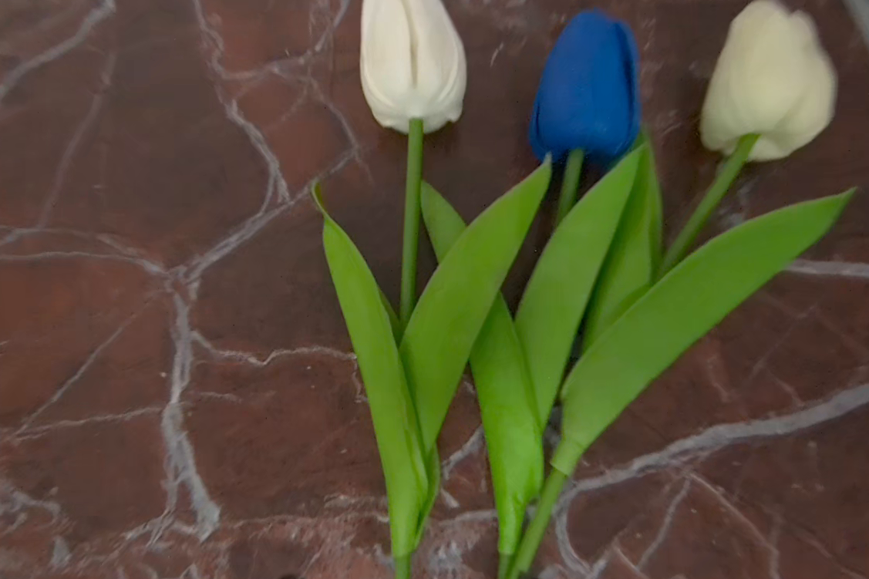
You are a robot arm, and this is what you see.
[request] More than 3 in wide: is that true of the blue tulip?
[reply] no
